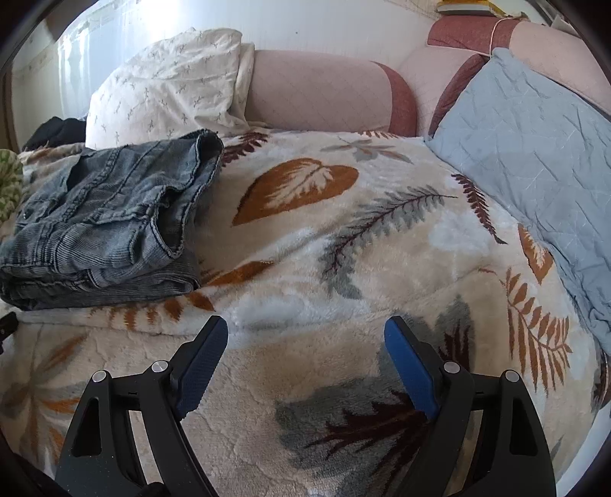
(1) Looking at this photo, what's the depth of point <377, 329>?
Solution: 13.3 centimeters from the camera.
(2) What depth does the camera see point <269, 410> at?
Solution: Roughly 9.4 centimeters.
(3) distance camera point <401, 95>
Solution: Point <401, 95> sits about 45.5 centimeters away.
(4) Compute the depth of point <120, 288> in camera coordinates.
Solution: About 11.4 centimeters.
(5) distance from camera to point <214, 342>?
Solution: Maybe 9.5 centimeters.
